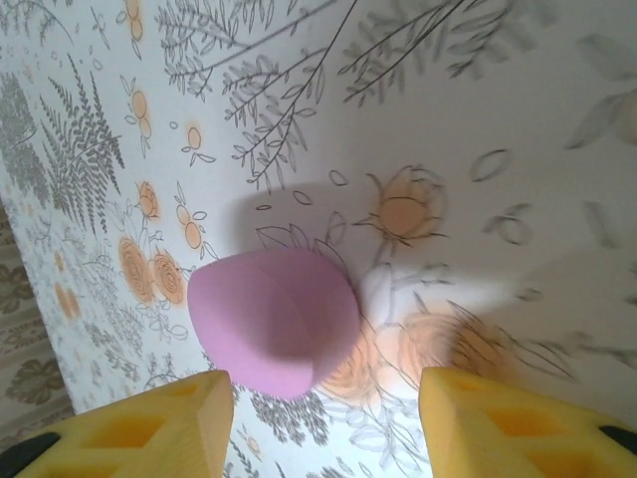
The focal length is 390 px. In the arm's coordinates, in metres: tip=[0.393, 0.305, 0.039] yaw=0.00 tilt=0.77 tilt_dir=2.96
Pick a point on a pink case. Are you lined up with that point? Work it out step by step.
Pink case: pixel (273, 324)
Spot straight below the gripper: (383, 345)
Error right in the image: about -0.015 m
Error up in the image: about 0.013 m
Image right, in the arm's axes = (cos(yaw), sin(yaw)) = (cos(0.00), sin(0.00)) = (1.000, 0.000)
Image up, in the arm's axes = (-sin(yaw), cos(yaw)) = (0.000, 1.000)
Move = error right * image right + error up * image up = -0.015 * (1.000, 0.000) + 0.013 * (0.000, 1.000) = (-0.015, 0.013) m
Goal = tip + move = (0.393, 0.305) + (-0.015, 0.013) = (0.378, 0.318) m
Distance to move = sqrt((-0.015)^2 + 0.013^2) = 0.01985 m
Lined up (within 0.02 m)? 0.01985 < 0.02, so yes
